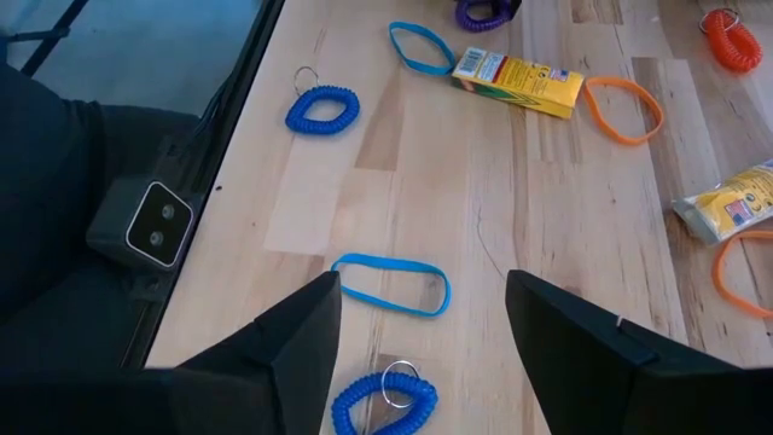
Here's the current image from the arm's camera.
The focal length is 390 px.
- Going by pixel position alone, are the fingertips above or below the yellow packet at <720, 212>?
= below
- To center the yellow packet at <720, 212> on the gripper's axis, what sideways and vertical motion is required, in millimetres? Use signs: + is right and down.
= [187, 24]
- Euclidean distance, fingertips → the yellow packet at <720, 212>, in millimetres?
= 227
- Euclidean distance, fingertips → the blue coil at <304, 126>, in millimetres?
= 224
